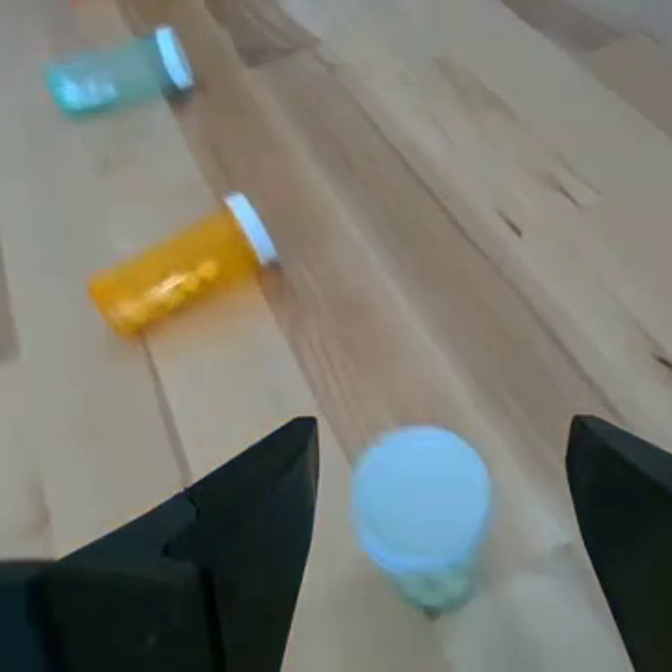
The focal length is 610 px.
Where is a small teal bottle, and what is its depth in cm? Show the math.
Position in the image: (103, 81)
Edge pixels: (53, 97), (184, 54)
Size in the image = sqrt((184 - 53)^2 + (97 - 54)^2) = 138 px
Real size: about 6.6 cm
Depth = focal length * real size / size in the image = 610 * 6.6 / 138 = 29.2 cm
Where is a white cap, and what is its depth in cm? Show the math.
Position in the image: (252, 224)
Edge pixels: (233, 192), (272, 262)
Size in the image = sqrt((272 - 233)^2 + (262 - 192)^2) = 80 px
Real size: about 2.8 cm
Depth = focal length * real size / size in the image = 610 * 2.8 / 80 = 21.4 cm
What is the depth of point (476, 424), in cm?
18.7
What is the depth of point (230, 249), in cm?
21.7
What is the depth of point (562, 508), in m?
0.17
